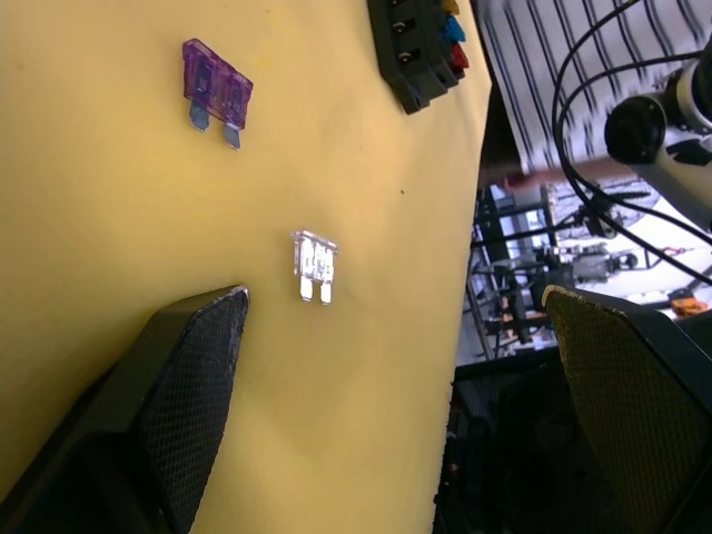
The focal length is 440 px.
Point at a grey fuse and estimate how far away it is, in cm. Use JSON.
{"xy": [315, 263], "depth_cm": 12.2}
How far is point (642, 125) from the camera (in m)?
0.415
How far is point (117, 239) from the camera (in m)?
0.077
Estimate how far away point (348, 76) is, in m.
0.177
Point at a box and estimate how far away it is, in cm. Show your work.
Position in the image: (414, 50)
Opposite edges: (377, 59), (451, 48)
Size in the image = sqrt((451 - 377)^2 + (59 - 48)^2) = 75 px
Real size: about 3.6 cm
Depth = focal length * real size / size in the image = 440 * 3.6 / 75 = 21.1 cm
